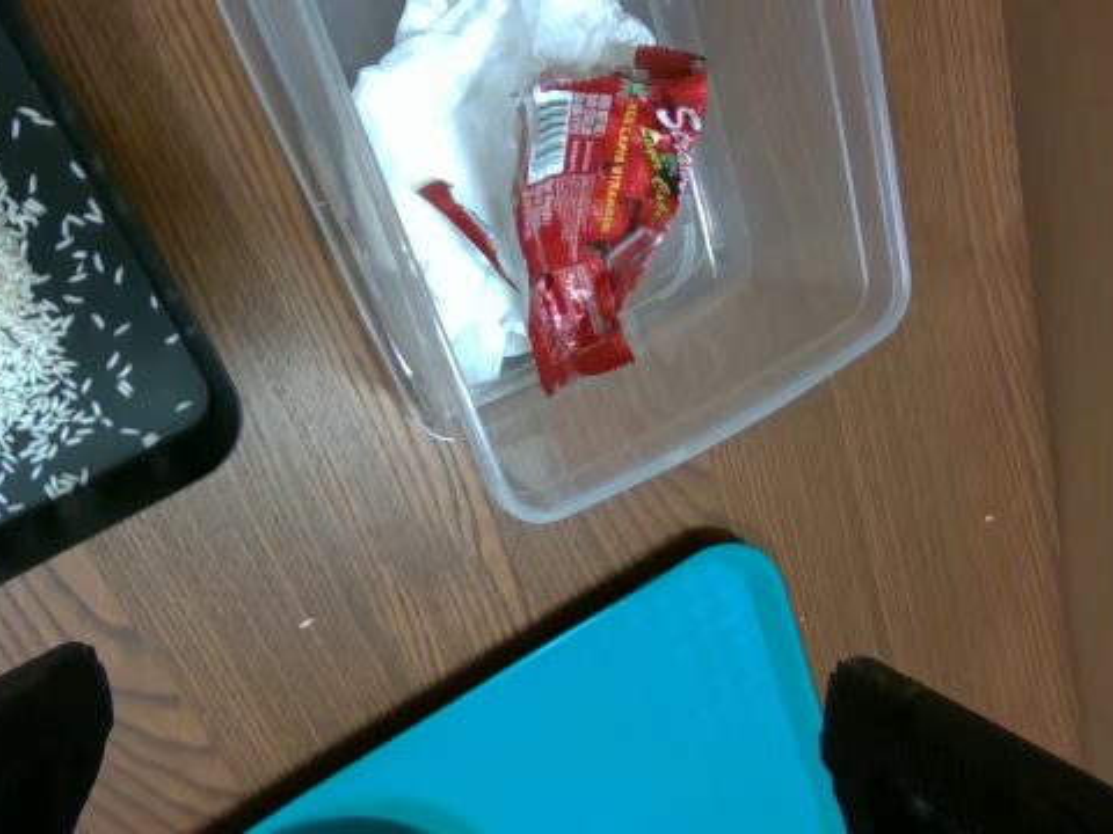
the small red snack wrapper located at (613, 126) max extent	4 in
